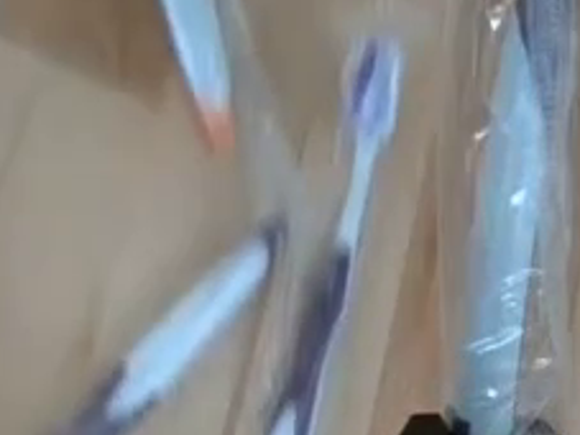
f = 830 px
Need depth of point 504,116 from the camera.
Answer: 10.5 cm
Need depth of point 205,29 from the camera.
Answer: 23.6 cm
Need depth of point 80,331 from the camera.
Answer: 21.4 cm
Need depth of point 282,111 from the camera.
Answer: 25.0 cm
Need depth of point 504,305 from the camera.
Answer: 10.1 cm
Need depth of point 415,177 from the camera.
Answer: 27.0 cm
